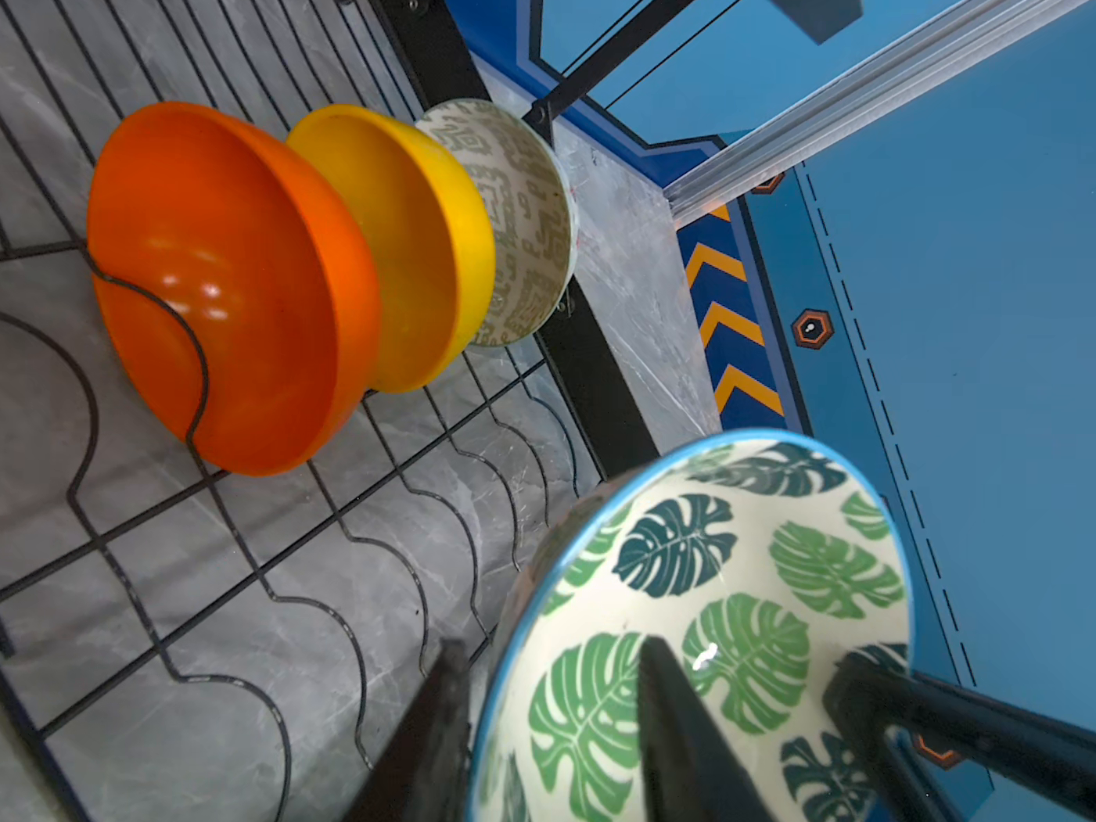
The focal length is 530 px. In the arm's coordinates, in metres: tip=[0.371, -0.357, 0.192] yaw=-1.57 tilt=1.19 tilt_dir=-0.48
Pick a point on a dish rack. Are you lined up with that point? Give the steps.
Dish rack: pixel (124, 575)
Where the gripper would land if it went straight down: (213, 671)
Error right in the image ≈ -0.035 m
Error up in the image ≈ 0.027 m
Image right, in the arm's axes = (cos(yaw), sin(yaw)) = (cos(-1.57), sin(-1.57)) = (0.001, -1.000)
Image up, in the arm's axes = (-sin(yaw), cos(yaw)) = (1.000, 0.001)
Move = error right × image right + error up × image up = -0.035 × (0.001, -1.000) + 0.027 × (1.000, 0.001) = (0.027, 0.035) m
New position = tip + move = (0.371, -0.357) + (0.027, 0.035) = (0.398, -0.322) m
Length of the move = √(0.027² + 0.035²) = 0.044 m
Lined up (within 0.02 m)? 0.044 ≥ 0.02, so no
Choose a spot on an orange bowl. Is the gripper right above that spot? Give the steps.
Orange bowl: pixel (218, 223)
Where the gripper would land if it went straight down: (213, 671)
Error right in the image ≈ -0.054 m
Error up in the image ≈ 0.127 m
Image right, in the arm's axes = (cos(yaw), sin(yaw)) = (cos(-1.57), sin(-1.57)) = (0.001, -1.000)
Image up, in the arm's axes = (-sin(yaw), cos(yaw)) = (1.000, 0.001)
Move = error right × image right + error up × image up = -0.054 × (0.001, -1.000) + 0.127 × (1.000, 0.001) = (0.127, 0.054) m
New position = tip + move = (0.371, -0.357) + (0.127, 0.054) = (0.498, -0.303) m
Length of the move = √(0.127² + 0.054²) = 0.138 m
Lined up (within 0.02 m)? 0.138 ≥ 0.02, so no
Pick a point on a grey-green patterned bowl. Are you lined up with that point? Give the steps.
Grey-green patterned bowl: pixel (734, 551)
Where the gripper would land if it went straight down: (213, 671)
Error right in the image ≈ 0.076 m
Error up in the image ≈ 0.029 m
Image right, in the arm's axes = (cos(yaw), sin(yaw)) = (cos(-1.57), sin(-1.57)) = (0.001, -1.000)
Image up, in the arm's axes = (-sin(yaw), cos(yaw)) = (1.000, 0.001)
Move = error right × image right + error up × image up = 0.076 × (0.001, -1.000) + 0.029 × (1.000, 0.001) = (0.029, -0.076) m
New position = tip + move = (0.371, -0.357) + (0.029, -0.076) = (0.400, -0.433) m
Length of the move = √(0.029² + (-0.076)²) = 0.081 m
Lined up (within 0.02 m)? 0.081 ≥ 0.02, so no
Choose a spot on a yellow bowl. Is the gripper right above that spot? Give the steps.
Yellow bowl: pixel (400, 180)
Where the gripper would land if it went straight down: (213, 671)
Error right in the image ≈ -0.013 m, after correcting for the viewing angle (in raw pixels, the point is right of the landing spot)
Error up in the image ≈ 0.151 m
Image right, in the arm's axes = (cos(yaw), sin(yaw)) = (cos(-1.57), sin(-1.57)) = (0.001, -1.000)
Image up, in the arm's axes = (-sin(yaw), cos(yaw)) = (1.000, 0.001)
Move = error right × image right + error up × image up = -0.013 × (0.001, -1.000) + 0.151 × (1.000, 0.001) = (0.151, 0.013) m
New position = tip + move = (0.371, -0.357) + (0.151, 0.013) = (0.522, -0.344) m
Length of the move = √(0.151² + 0.013²) = 0.152 m
Lined up (within 0.02 m)? 0.152 ≥ 0.02, so no
